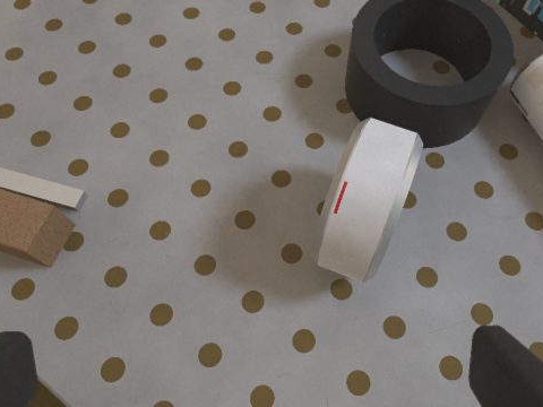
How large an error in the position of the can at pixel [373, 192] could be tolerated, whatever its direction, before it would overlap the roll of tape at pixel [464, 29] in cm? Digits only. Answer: 2.8
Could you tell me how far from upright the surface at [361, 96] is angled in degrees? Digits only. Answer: 0
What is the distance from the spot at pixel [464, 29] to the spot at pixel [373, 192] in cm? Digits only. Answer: 17.9
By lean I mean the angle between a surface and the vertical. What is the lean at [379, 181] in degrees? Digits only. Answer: 78
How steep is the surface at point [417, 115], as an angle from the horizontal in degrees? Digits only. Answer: 90
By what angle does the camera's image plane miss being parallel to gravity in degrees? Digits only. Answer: 64
